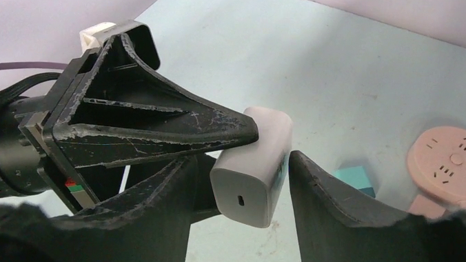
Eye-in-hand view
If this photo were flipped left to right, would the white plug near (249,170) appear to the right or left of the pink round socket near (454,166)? right
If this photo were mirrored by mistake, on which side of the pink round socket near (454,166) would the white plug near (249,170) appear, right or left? right
